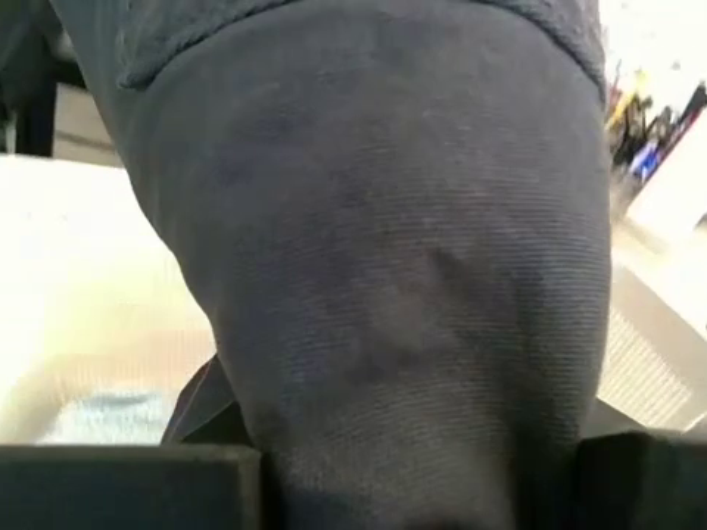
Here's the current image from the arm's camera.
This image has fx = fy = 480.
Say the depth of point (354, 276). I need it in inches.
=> 2.5 inches
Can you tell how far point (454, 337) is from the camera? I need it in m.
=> 0.063 metres
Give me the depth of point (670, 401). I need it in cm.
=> 25.8 centimetres
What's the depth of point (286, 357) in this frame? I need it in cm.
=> 6.3 centimetres
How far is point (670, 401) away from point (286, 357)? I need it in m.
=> 0.270 metres
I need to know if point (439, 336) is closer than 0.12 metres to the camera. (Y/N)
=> Y
